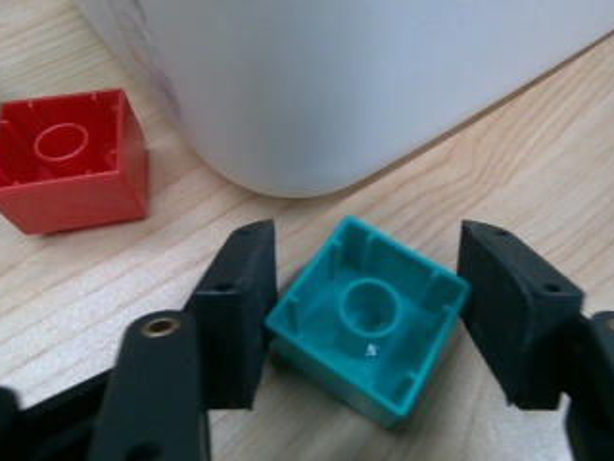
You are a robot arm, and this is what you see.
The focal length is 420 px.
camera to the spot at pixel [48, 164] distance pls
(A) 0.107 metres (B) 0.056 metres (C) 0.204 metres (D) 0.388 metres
A

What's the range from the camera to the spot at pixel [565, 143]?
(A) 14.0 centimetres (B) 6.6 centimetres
A

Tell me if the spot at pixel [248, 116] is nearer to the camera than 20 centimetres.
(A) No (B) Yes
B

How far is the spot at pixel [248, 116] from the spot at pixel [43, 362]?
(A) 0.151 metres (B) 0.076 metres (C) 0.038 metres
B

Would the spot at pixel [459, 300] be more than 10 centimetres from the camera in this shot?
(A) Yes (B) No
B

